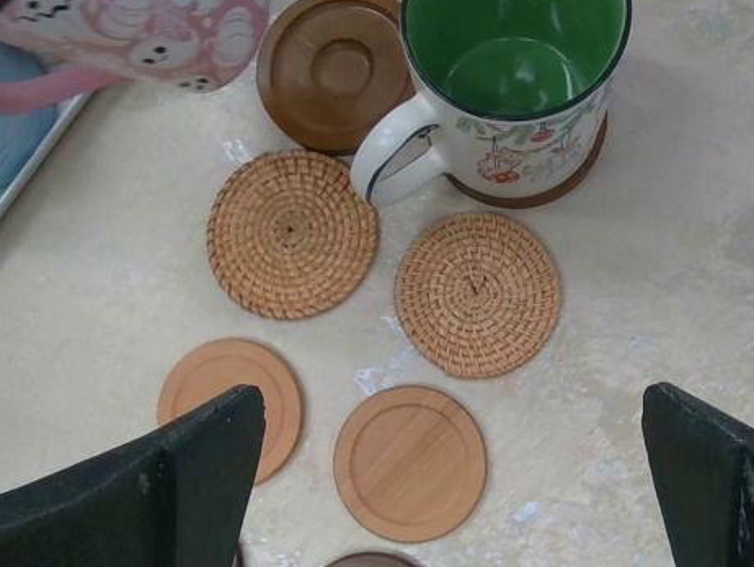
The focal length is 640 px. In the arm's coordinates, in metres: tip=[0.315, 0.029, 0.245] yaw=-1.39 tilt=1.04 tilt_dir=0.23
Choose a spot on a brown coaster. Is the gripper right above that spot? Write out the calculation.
Brown coaster: pixel (291, 236)
Where the gripper would land: (486, 411)
Error right in the image ≈ -0.119 m
Error up in the image ≈ 0.107 m
Image right, in the arm's axes = (cos(yaw), sin(yaw)) = (cos(-1.39), sin(-1.39)) = (0.180, -0.984)
Image up, in the arm's axes = (-sin(yaw), cos(yaw)) = (0.984, 0.180)
Move = error right × image right + error up × image up = -0.119 × (0.180, -0.984) + 0.107 × (0.984, 0.180) = (0.084, 0.136) m
Goal = tip + move = (0.315, 0.029) + (0.084, 0.136) = (0.399, 0.165) m
Length of the move = √(0.084² + 0.136²) = 0.160 m
Lined up (within 0.02 m)? 0.160 ≥ 0.02, so no
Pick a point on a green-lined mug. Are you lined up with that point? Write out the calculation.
Green-lined mug: pixel (516, 12)
Where the gripper would land: (486, 411)
Error right in the image ≈ 0.021 m
Error up in the image ≈ 0.215 m
Image right, in the arm's axes = (cos(yaw), sin(yaw)) = (cos(-1.39), sin(-1.39)) = (0.180, -0.984)
Image up, in the arm's axes = (-sin(yaw), cos(yaw)) = (0.984, 0.180)
Move = error right × image right + error up × image up = 0.021 × (0.180, -0.984) + 0.215 × (0.984, 0.180) = (0.215, 0.018) m
Goal = tip + move = (0.315, 0.029) + (0.215, 0.018) = (0.530, 0.047) m
Length of the move = √(0.215² + 0.018²) = 0.216 m
Lined up (within 0.02 m)? 0.216 ≥ 0.02, so no
